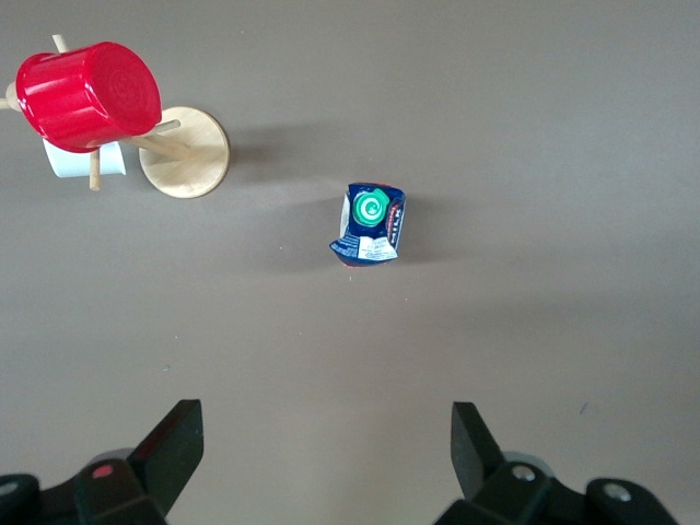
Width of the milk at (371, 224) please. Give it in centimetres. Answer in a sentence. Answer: Side to side, the width of the milk at (371, 224) is about 6.2 cm.
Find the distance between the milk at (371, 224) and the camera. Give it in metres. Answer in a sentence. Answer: The milk at (371, 224) lies at roughly 0.405 m from the camera.
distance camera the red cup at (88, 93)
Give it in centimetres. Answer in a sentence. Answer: The depth of the red cup at (88, 93) is 28.5 cm.
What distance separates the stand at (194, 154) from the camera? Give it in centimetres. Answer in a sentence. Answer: The camera sees the stand at (194, 154) at a depth of 58.6 cm.
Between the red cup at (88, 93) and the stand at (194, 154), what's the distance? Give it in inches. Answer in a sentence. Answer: The red cup at (88, 93) and the stand at (194, 154) sit about 12.1 in from each other.
